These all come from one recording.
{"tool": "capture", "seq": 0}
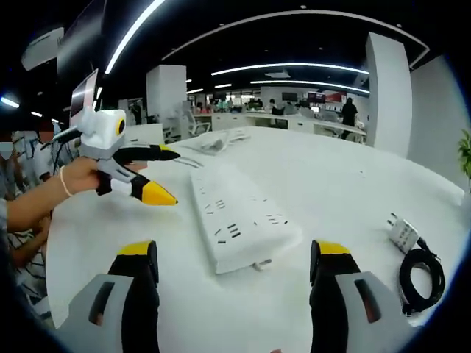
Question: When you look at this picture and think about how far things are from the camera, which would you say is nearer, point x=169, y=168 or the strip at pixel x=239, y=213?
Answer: The strip at pixel x=239, y=213

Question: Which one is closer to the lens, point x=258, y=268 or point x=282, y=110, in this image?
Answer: Point x=258, y=268

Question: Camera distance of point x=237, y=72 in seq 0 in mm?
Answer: ~4599 mm

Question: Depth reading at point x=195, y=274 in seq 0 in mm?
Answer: ~130 mm

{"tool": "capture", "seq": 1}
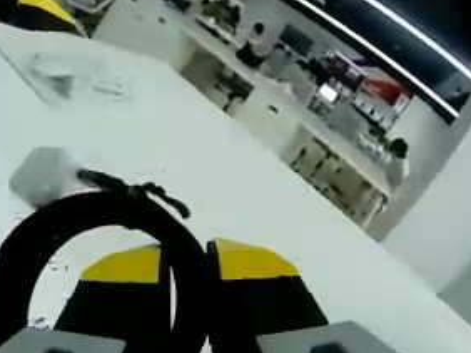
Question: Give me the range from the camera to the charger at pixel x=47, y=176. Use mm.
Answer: ~157 mm

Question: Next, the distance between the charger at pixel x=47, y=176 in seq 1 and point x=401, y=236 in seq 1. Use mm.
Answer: ~2707 mm

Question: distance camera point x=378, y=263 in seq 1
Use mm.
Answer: ~846 mm

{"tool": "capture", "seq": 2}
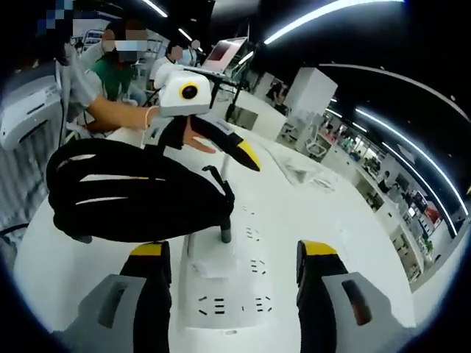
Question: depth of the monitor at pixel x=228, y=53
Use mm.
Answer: ~624 mm

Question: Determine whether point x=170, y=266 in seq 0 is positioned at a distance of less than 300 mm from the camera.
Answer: Yep

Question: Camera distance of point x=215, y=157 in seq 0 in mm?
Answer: ~430 mm

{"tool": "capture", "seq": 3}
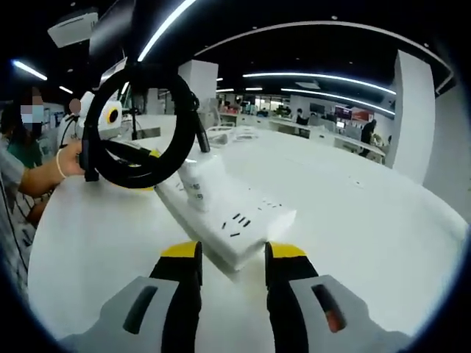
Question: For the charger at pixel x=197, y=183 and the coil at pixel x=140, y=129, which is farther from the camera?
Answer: The coil

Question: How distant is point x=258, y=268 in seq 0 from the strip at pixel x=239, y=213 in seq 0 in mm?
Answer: ~62 mm

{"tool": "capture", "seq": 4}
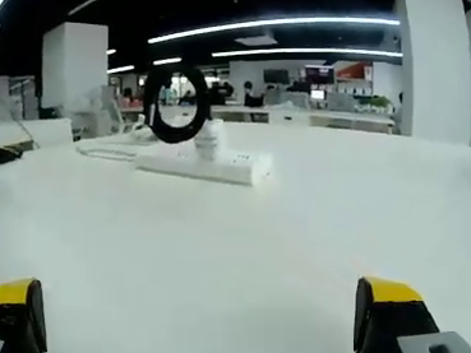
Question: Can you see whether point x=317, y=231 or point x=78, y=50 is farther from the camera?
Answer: Point x=78, y=50

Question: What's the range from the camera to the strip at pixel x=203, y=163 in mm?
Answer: ~364 mm

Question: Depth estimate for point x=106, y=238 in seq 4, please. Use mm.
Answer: ~202 mm

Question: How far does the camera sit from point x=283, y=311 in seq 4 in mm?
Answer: ~135 mm

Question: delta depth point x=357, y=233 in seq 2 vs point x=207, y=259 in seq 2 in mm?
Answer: ~250 mm

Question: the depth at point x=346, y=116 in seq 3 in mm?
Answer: ~3633 mm

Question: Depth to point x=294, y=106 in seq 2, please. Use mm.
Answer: ~4202 mm

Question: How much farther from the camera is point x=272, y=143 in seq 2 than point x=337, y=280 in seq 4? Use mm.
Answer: 482 mm

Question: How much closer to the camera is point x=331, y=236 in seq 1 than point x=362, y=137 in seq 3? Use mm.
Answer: 1969 mm

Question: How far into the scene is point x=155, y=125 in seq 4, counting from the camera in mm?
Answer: ~289 mm

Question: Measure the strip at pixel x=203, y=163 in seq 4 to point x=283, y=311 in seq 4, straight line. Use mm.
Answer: ~257 mm

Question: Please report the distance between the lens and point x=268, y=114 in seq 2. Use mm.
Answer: ~2006 mm

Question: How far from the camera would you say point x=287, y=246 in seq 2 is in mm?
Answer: ~228 mm

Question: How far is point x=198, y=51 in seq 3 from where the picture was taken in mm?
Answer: ~3415 mm

